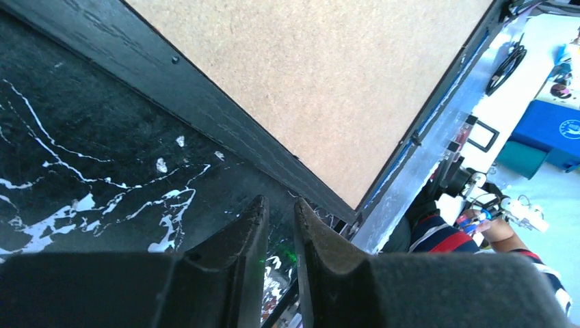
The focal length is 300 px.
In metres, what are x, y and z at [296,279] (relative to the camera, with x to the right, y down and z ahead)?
(0.014, 0.135, 0.354)

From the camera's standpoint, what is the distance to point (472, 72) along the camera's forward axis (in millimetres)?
545

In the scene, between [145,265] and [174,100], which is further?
[174,100]

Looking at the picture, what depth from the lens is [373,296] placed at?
35 millimetres

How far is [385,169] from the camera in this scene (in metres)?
0.338

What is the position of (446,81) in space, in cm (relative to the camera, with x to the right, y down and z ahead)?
(20.0, -10.6, 36.4)

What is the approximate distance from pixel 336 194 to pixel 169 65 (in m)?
0.199

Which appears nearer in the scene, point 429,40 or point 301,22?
point 301,22

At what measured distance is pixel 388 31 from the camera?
181 mm

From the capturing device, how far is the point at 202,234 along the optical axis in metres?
0.155

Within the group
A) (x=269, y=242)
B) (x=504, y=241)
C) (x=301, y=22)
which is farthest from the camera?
(x=504, y=241)

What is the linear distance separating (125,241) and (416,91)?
0.922 ft

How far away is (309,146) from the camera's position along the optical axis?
179mm

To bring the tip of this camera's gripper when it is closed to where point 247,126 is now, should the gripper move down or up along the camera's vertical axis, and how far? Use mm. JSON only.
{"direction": "up", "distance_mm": 34}

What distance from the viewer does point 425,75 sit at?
28.8 cm

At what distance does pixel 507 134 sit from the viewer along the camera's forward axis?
2.131 metres

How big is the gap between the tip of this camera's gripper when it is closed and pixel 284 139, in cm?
3.2

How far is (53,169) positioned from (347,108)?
158 millimetres

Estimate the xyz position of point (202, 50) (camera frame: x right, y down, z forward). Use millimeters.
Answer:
(-26, -36, 91)

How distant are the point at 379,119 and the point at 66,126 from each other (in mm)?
223

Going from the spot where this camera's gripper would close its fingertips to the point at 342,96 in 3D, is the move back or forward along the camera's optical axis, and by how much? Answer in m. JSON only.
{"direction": "forward", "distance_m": 0.030}

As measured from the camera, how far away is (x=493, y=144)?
2117mm

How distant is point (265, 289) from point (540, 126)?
272.7 cm

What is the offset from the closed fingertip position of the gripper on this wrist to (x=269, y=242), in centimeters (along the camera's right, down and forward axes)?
(-0.9, 4.0, 7.5)

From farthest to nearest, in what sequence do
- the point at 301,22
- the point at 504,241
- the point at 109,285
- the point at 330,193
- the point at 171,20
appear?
the point at 504,241 > the point at 330,193 > the point at 301,22 > the point at 171,20 > the point at 109,285

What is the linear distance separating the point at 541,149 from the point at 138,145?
2845 mm

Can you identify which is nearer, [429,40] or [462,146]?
[429,40]
